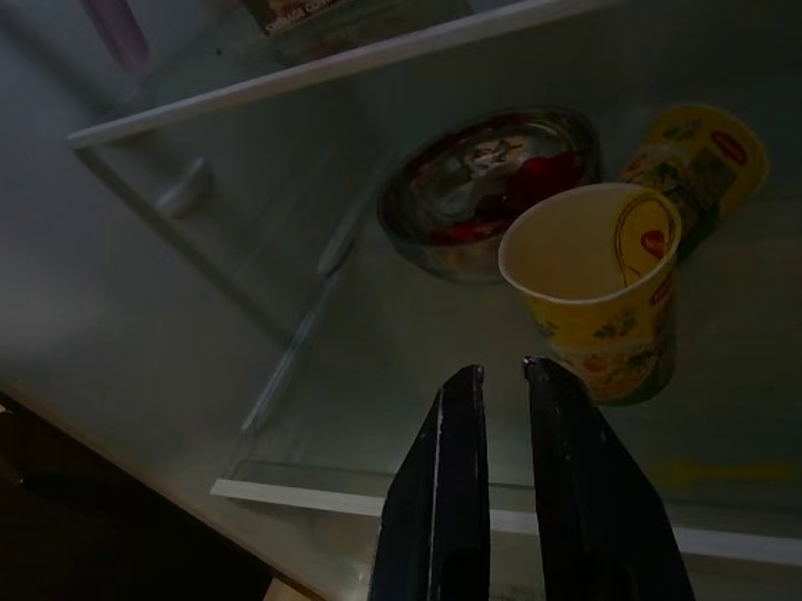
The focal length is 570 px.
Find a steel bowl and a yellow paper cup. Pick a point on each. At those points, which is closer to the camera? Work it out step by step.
Steel bowl: pixel (448, 205), depth ≈ 45.9 cm
Yellow paper cup: pixel (701, 155), depth ≈ 35.1 cm
Depths: 35.1 < 45.9
Closer to the camera: yellow paper cup
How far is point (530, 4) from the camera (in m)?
0.215
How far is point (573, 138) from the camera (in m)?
0.434
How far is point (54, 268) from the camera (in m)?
0.318
